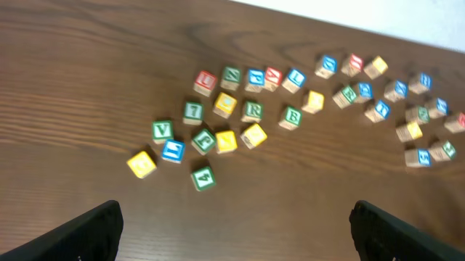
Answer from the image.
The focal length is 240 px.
[request] Would choosing the yellow cube at (227, 144) be an error if the request was for whichever of the yellow cube at (227, 144) and the block at (142, 166) is further right in the image?
[reply] no
[request] Would pushing the block at (142, 166) to the left, as seen from the camera, move it toward the yellow cube at (227, 144)?
[reply] no
